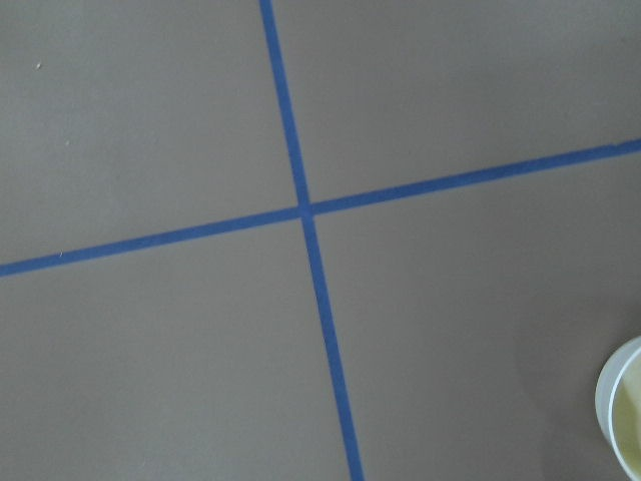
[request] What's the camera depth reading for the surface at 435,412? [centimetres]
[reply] ~35.1 cm.
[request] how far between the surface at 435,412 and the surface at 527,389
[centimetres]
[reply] ~7.0 cm.
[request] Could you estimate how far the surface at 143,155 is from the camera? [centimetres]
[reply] ~38.4 cm.
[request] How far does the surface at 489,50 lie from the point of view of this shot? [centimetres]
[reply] ~36.1 cm.
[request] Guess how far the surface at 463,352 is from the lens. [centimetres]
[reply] ~35.1 cm.
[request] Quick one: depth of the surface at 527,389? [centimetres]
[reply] ~34.5 cm.
